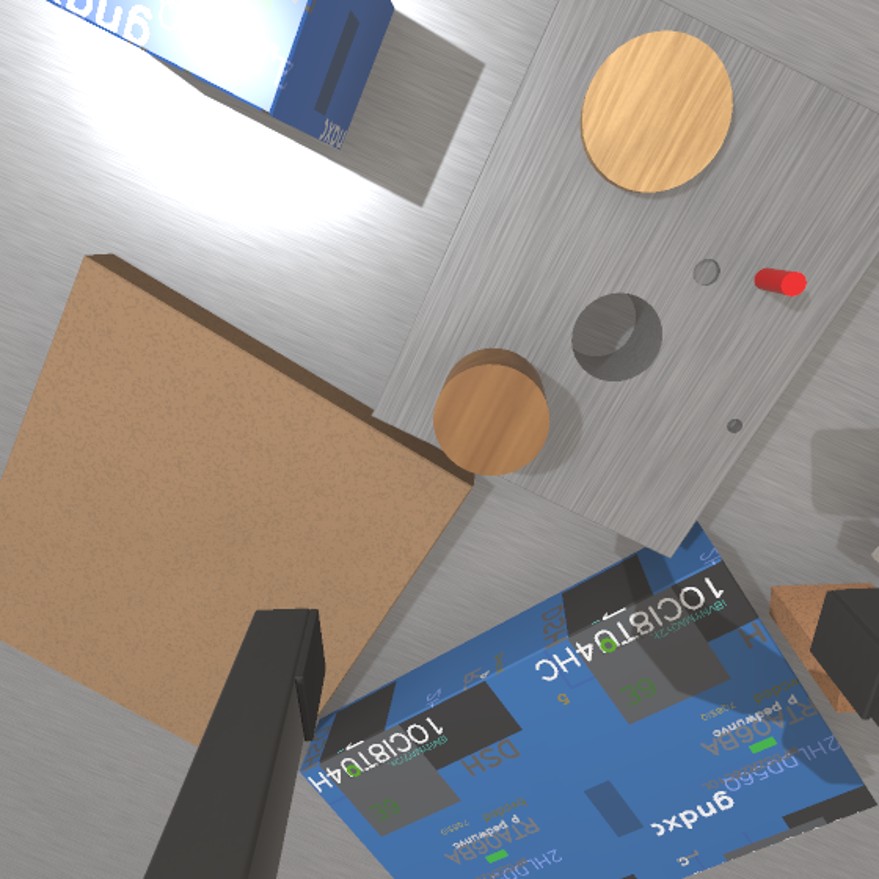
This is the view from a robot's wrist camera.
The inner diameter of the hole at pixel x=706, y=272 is 0.9 cm.
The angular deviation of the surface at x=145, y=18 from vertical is 90°.
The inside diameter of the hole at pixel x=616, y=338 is 3.2 cm.
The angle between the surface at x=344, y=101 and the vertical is 0°.
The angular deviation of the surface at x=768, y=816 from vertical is 90°.
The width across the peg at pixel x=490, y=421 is 3.8 cm.
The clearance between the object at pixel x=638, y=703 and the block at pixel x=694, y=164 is 1.8 cm.
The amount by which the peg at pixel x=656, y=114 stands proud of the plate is 0.7 cm.
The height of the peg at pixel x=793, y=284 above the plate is 2.3 cm.
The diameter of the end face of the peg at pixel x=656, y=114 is 4.5 cm.
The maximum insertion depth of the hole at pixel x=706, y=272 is 0.4 cm.
